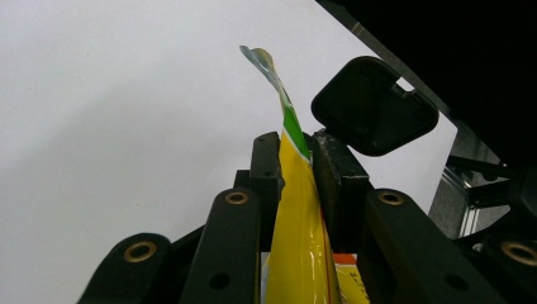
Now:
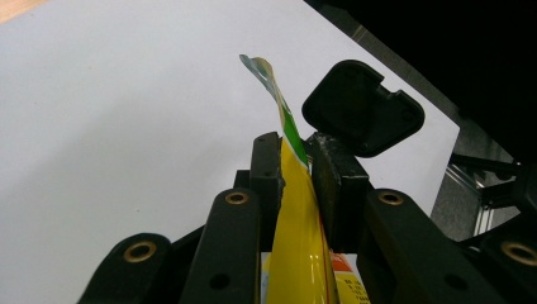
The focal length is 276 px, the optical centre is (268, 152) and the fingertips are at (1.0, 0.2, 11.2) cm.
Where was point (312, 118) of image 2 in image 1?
[321, 114]
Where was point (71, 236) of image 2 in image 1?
[68, 229]
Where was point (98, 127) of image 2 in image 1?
[95, 116]
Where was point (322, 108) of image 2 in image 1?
[332, 104]
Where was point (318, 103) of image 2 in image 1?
[329, 99]
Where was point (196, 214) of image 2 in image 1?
[197, 210]
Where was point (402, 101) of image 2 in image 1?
[416, 101]
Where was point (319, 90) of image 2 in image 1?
[331, 86]
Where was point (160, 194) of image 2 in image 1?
[160, 188]
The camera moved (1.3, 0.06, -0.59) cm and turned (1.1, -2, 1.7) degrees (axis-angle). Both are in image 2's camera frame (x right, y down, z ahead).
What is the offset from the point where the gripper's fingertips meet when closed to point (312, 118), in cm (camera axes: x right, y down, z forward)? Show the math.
Match in image 1: (321, 114)
Lens distortion: small
With the camera's turn undone = (321, 114) rotated by (-1.1, 2, -1.7) degrees = (330, 117)
Shift in x = 330 - 312 = 18 px
Pixels from centre = 330 - 268 = 62 px
Depth = (focal length · move right - pixels from centre · move ahead) / shift = (276 · 1.3 - 62 · (-0.59)) / 18 = (358.8 - (-36.58)) / 18 = 395.38 / 18 = 22.0 cm
Right of the camera = (x - centre x) · depth / focal length = (312 - 268) · 22.0 / 276 = 3.5 cm
Down from the camera = (y - centre y) · depth / focal length = (118 - 152) · 22.0 / 276 = -2.7 cm
From the fingertips = (right, down, depth) - fingertips = (3.5, -2.7, 22.0) - (1.0, 0.2, 11.2) = (2.5, -2.9, 10.8) cm
Would the fingertips close on that exact spot? no
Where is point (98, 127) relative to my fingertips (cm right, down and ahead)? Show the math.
Match in image 1: (95, 116)
Lens distortion: small
With the camera's turn undone = (95, 116) rotated by (-1.1, 2, -1.7) degrees = (108, 127)
Shift in x = 108 - 98 = 10 px
Pixels from centre = 108 - 268 = -160 px
Depth = (focal length · move right - pixels from centre · move ahead) / shift = (276 · 1.3 - (-160) · (-0.59)) / 10 = (358.8 - 94.4) / 10 = 264.4 / 10 = 26.4 cm
Right of the camera ≈ -16.4 cm
Down from the camera ≈ -2.4 cm
From the fingertips = (right, down, depth) - fingertips = (-16.4, -2.4, 26.4) - (1.0, 0.2, 11.2) = (-17.4, -2.6, 15.2) cm
Would the fingertips close on that exact spot? no
